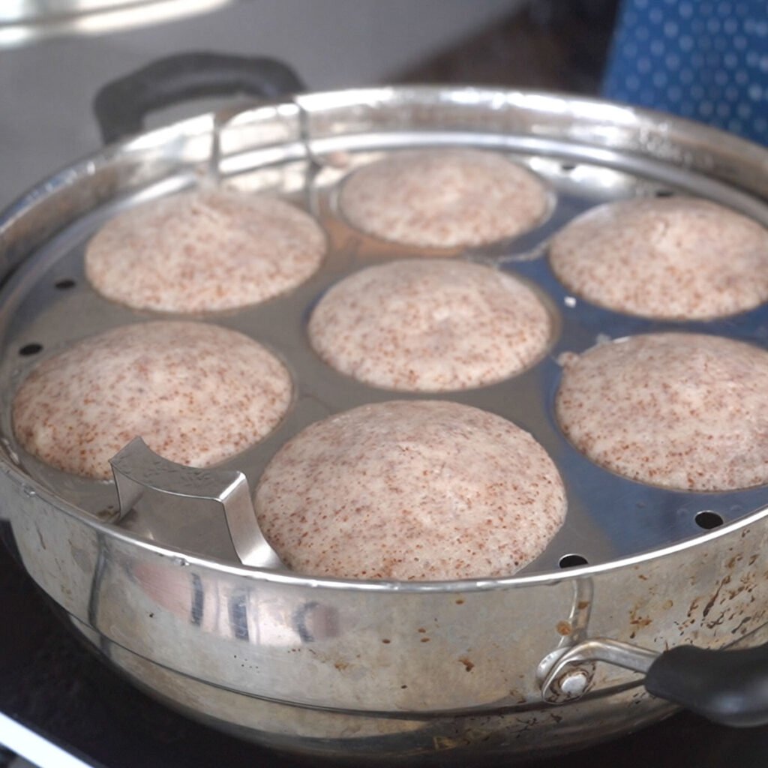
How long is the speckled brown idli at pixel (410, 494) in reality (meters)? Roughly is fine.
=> About 0.08 metres.
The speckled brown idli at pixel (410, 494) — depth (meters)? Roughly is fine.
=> About 0.40 metres.
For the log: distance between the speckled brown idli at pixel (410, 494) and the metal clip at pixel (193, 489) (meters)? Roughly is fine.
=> About 0.06 metres.
